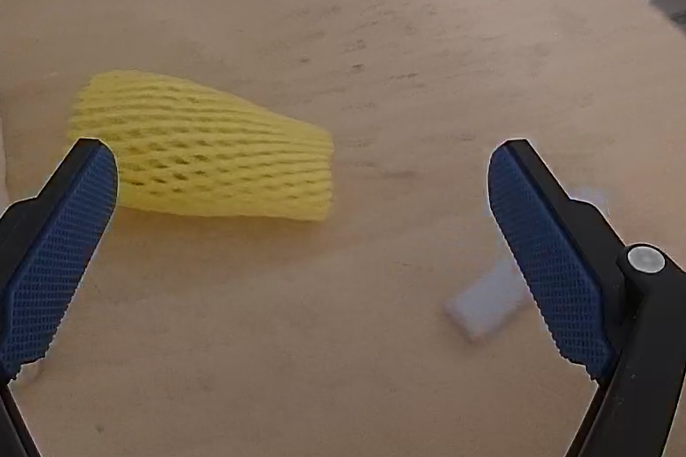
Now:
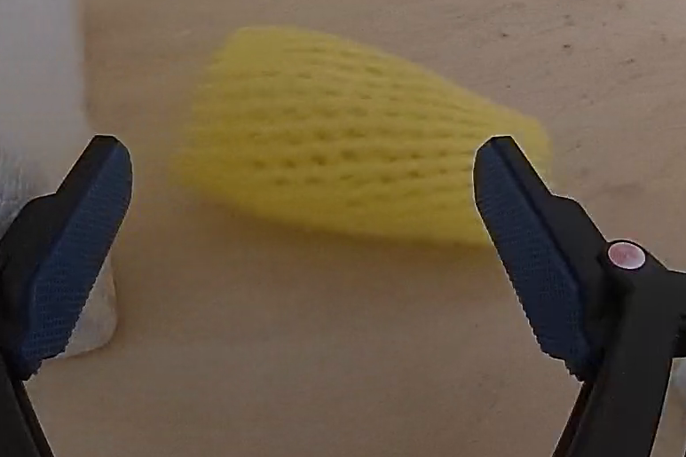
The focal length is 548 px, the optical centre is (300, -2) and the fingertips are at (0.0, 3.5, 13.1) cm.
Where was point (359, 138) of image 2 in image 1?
[184, 148]
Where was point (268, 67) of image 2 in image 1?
[117, 102]
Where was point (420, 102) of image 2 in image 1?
[226, 120]
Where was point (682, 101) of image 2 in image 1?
[462, 105]
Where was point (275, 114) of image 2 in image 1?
[123, 134]
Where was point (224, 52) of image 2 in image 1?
[85, 93]
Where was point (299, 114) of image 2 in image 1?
[140, 133]
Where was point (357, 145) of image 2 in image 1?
[182, 153]
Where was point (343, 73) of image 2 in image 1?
[170, 103]
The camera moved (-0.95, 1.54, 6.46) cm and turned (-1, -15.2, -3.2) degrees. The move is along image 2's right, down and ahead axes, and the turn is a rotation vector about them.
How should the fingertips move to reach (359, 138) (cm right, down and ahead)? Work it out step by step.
Match in image 1: (184, 148)
Lens distortion: too large to triangulate
Estimated depth ~ 15.1 cm
Right of the camera ~ 1.7 cm
Down from the camera ~ 4.0 cm
Offset = (right, down, depth) - fingertips = (1.7, 4.0, 15.1) - (0.0, 3.5, 13.1) = (1.7, 0.5, 2.0) cm
Between the fingers? no
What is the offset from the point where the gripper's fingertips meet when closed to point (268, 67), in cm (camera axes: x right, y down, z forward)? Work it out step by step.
Match in image 1: (117, 102)
Lens distortion: too large to triangulate
Estimated depth ~ 16.0 cm
Right of the camera = (x - centre x) * depth / focal length = (268 - 300) * 16.0 / 548 = -0.9 cm
Down from the camera = (y - centre y) * depth / focal length = (67 - (-2)) * 16.0 / 548 = 2.0 cm
Offset = (right, down, depth) - fingertips = (-0.9, 2.0, 16.0) - (0.0, 3.5, 13.1) = (-0.9, -1.5, 2.9) cm
Between the fingers? no
